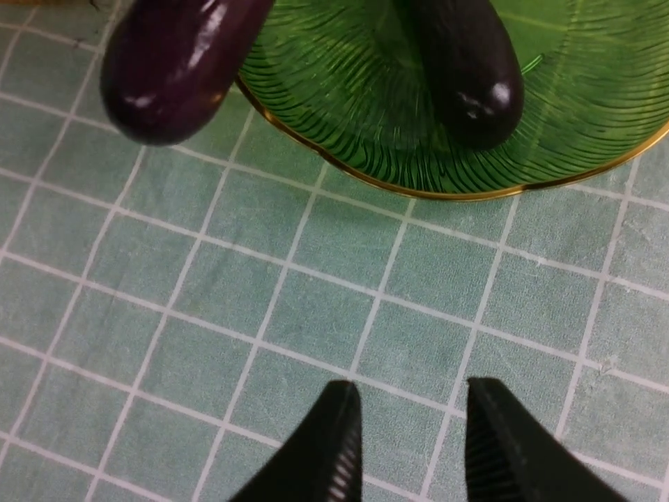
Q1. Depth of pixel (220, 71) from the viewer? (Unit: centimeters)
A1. 26.5 centimeters.

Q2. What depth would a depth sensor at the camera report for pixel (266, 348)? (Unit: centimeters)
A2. 29.8 centimeters.

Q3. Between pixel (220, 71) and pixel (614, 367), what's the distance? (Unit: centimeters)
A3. 20.8 centimeters.

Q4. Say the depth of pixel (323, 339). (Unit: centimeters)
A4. 29.4 centimeters.

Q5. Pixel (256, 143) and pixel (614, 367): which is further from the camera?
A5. Pixel (256, 143).

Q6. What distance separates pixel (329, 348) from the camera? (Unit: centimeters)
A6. 29.2 centimeters.

